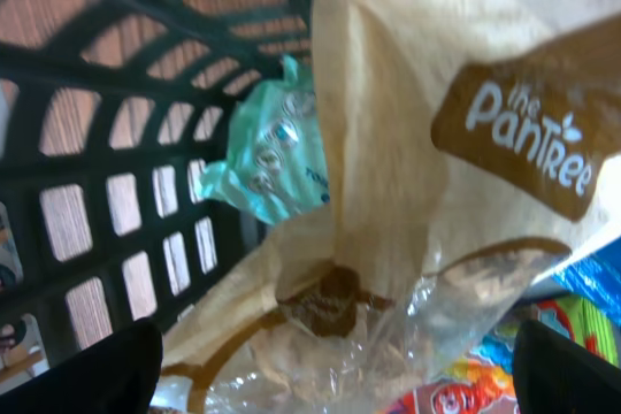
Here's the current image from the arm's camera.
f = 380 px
1. Say whether the teal packet is less than 6 cm from the pincer tips. Answer yes or no.
no
